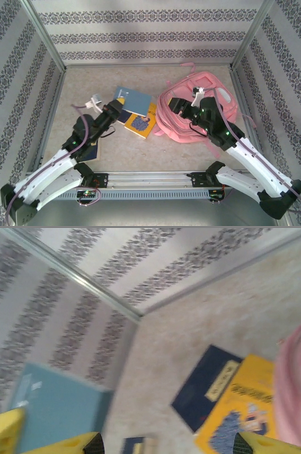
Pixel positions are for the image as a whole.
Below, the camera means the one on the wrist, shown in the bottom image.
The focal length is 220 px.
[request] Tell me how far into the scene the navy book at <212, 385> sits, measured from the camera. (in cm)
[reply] about 48.1 centimetres
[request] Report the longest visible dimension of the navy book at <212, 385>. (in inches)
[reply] about 7.0 inches
